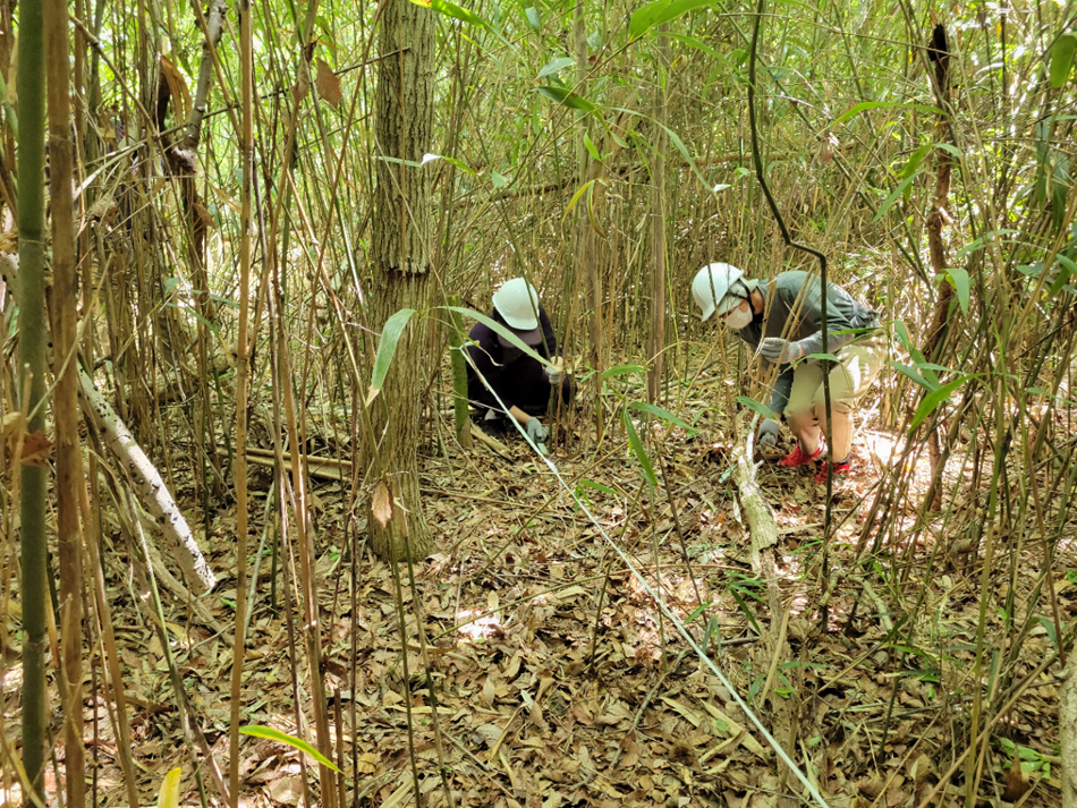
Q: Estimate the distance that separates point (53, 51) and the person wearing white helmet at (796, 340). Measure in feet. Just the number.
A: 12.9
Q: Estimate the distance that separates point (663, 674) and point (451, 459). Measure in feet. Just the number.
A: 6.2
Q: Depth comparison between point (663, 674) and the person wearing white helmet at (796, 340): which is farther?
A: person wearing white helmet at (796, 340)
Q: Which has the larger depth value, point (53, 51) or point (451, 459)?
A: point (451, 459)
